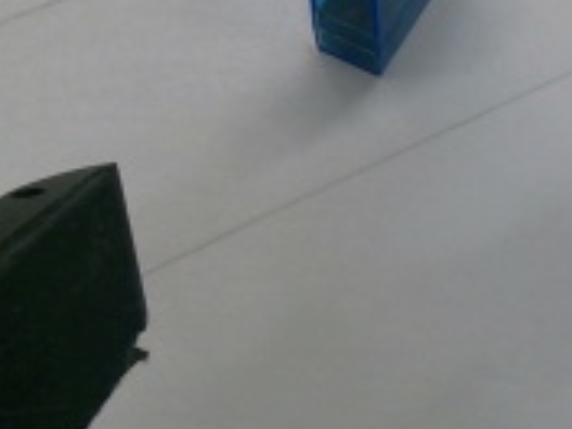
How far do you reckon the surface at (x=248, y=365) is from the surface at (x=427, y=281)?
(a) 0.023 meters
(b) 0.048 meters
b
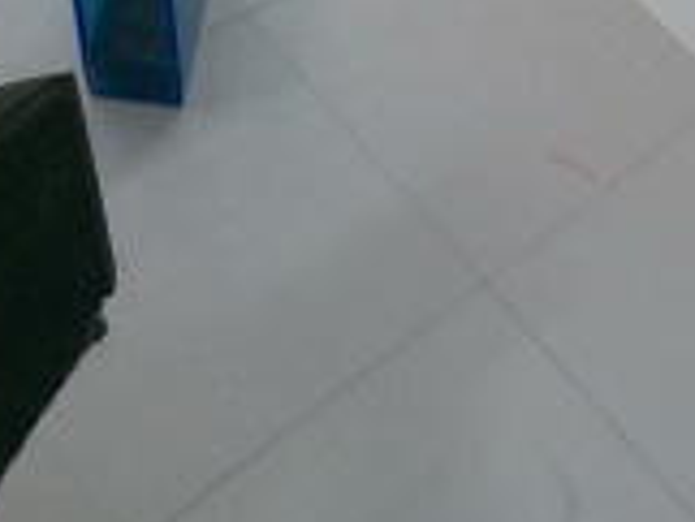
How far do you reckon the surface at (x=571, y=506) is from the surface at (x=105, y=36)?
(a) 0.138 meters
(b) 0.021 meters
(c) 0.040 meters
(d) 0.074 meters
a
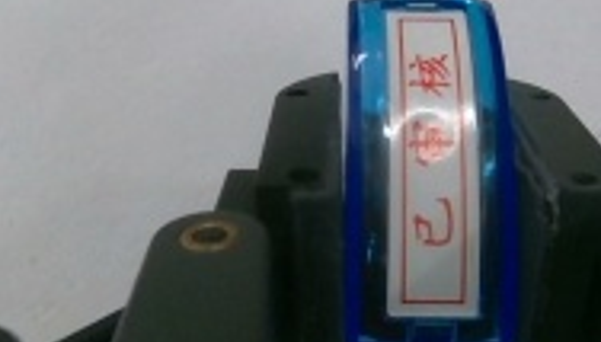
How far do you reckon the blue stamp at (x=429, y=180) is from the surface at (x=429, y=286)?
0.015 meters
